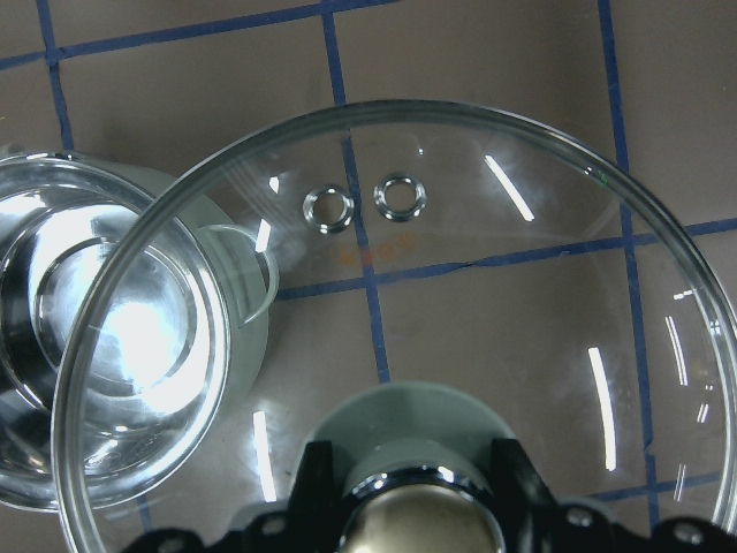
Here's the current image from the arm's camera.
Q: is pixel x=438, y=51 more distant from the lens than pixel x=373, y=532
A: yes
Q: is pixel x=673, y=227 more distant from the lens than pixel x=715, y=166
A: no
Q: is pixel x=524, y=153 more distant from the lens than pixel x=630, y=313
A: no
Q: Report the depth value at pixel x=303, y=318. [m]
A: 0.481 m
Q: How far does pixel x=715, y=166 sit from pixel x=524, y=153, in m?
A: 0.377 m
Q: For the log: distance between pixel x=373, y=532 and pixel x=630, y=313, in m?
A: 0.428 m
